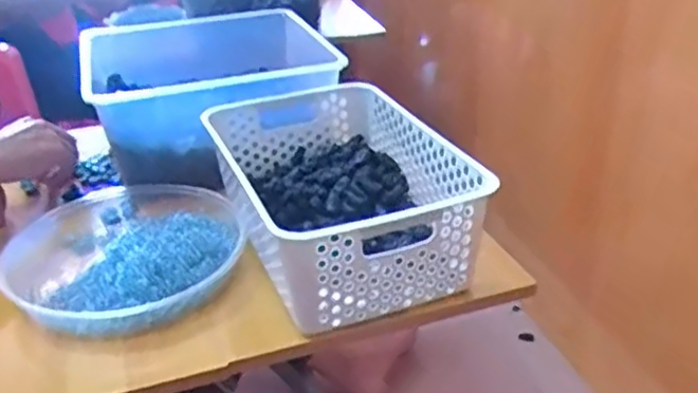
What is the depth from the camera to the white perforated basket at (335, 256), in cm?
73.1
